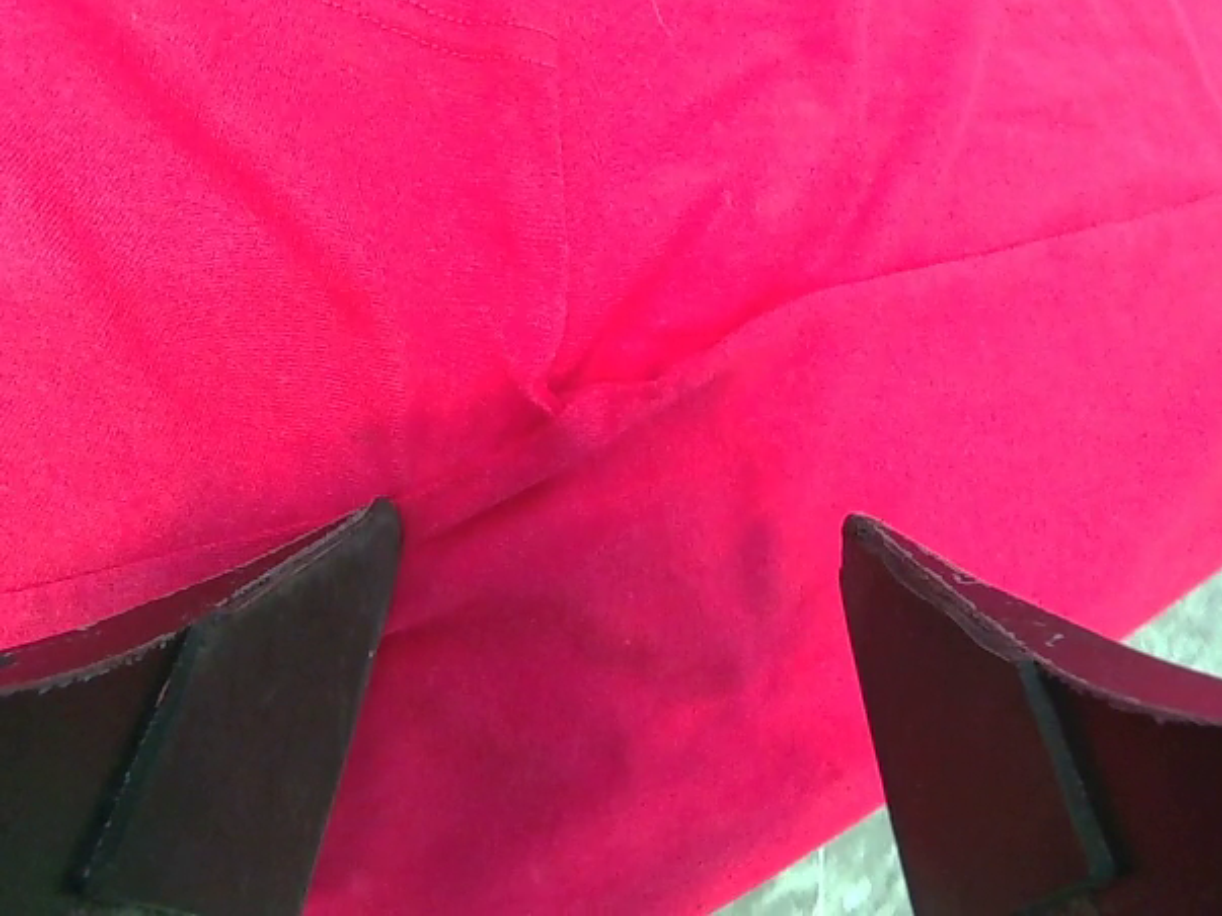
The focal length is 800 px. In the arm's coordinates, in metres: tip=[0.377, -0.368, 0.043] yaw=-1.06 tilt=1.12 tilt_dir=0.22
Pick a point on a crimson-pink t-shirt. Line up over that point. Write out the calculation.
Crimson-pink t-shirt: at (667, 248)
Going straight down, the gripper lands at: (562, 531)
Gap right in the picture ≈ 0.024 m
Gap up in the picture ≈ 0.067 m
Picture right, in the arm's axes = (cos(yaw), sin(yaw)) = (cos(-1.06), sin(-1.06)) = (0.489, -0.872)
Picture up, in the arm's axes = (-sin(yaw), cos(yaw)) = (0.872, 0.489)
Move = gap right * picture right + gap up * picture up = 0.024 * (0.489, -0.872) + 0.067 * (0.872, 0.489) = (0.070, 0.012) m
Target = tip + move = (0.377, -0.368) + (0.070, 0.012) = (0.447, -0.356) m
Distance to move = sqrt(0.070^2 + 0.012^2) = 0.071 m
Lined up before moving (within 0.02 m)? 0.071 >= 0.02, so no
